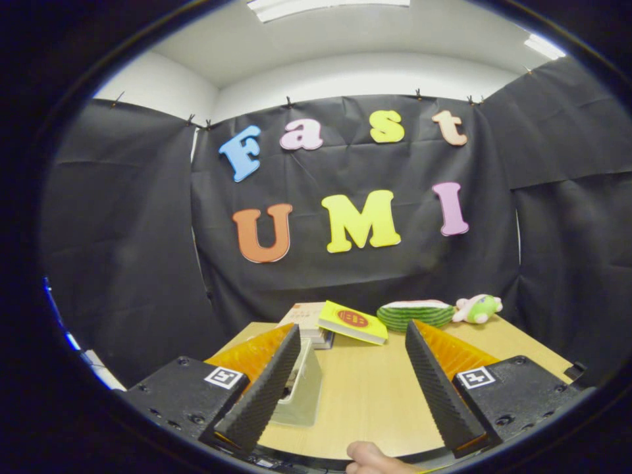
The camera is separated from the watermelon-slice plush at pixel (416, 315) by 0.62 meters.
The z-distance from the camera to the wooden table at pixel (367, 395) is 0.38 meters.
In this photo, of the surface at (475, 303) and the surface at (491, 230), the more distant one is the surface at (491, 230).
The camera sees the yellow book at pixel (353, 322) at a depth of 0.68 meters.
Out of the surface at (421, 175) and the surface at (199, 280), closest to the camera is the surface at (421, 175).
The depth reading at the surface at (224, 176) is 1.14 meters.
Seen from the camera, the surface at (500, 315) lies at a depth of 0.78 meters.
